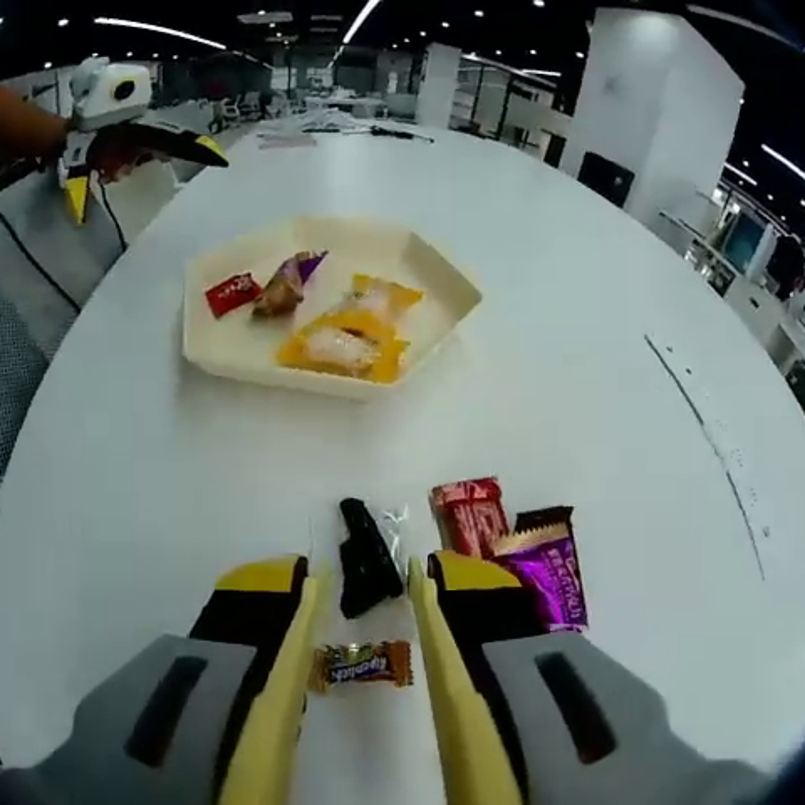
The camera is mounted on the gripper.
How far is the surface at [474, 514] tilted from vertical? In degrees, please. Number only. 75
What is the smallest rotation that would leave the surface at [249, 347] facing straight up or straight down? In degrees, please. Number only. 0
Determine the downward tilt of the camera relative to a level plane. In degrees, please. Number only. 50
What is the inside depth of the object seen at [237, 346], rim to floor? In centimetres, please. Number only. 2.7
